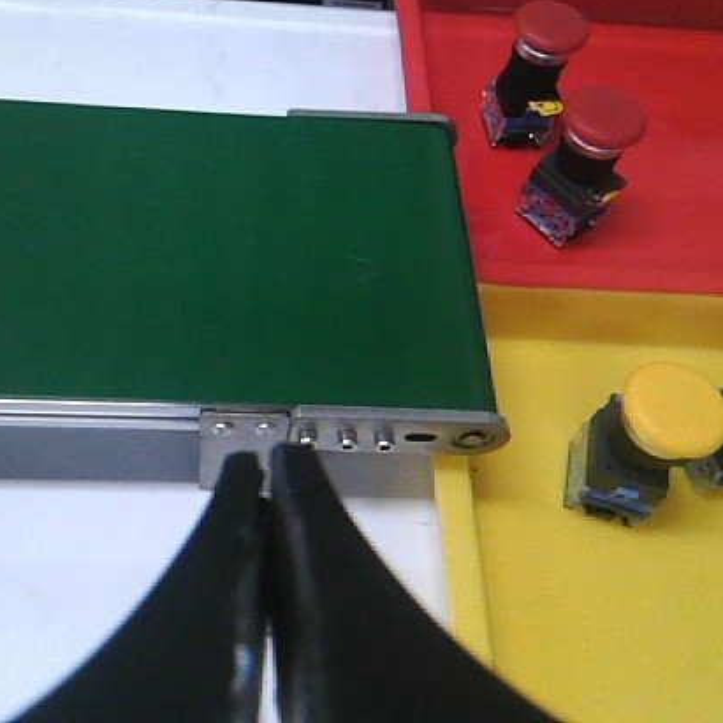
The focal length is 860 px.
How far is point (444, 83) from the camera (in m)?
0.526
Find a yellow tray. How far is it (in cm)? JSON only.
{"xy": [697, 613], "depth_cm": 34.6}
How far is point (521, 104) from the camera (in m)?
0.471
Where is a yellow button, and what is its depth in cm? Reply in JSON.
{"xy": [678, 419], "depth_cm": 31.0}
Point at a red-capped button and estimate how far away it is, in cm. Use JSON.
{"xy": [551, 27], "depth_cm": 44.1}
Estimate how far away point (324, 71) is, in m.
0.525
